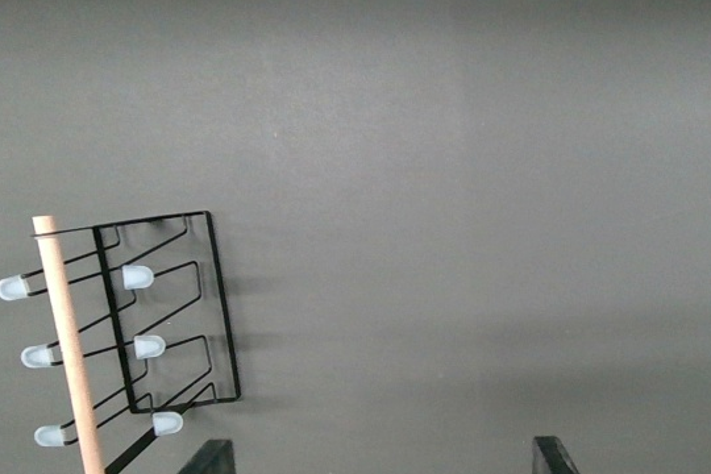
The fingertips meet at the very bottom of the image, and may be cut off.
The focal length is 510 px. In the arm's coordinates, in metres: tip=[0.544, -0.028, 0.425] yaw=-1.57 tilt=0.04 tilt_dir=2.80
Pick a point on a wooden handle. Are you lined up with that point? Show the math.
Wooden handle: at (42, 223)
Going straight down, the gripper lands at: (413, 285)
Gap right in the picture: about -0.295 m
Gap up in the picture: about 0.080 m
Picture right, in the arm's axes = (cos(yaw), sin(yaw)) = (cos(-1.57), sin(-1.57)) = (0.001, -1.000)
Picture up, in the arm's axes = (-sin(yaw), cos(yaw)) = (1.000, 0.001)
Move = gap right * picture right + gap up * picture up = -0.295 * (0.001, -1.000) + 0.080 * (1.000, 0.001) = (0.080, 0.295) m
New position = tip + move = (0.544, -0.028) + (0.080, 0.295) = (0.624, 0.267) m
Distance to move = sqrt(0.080^2 + 0.295^2) = 0.306 m
Lined up (within 0.02 m)? 0.306 >= 0.02, so no
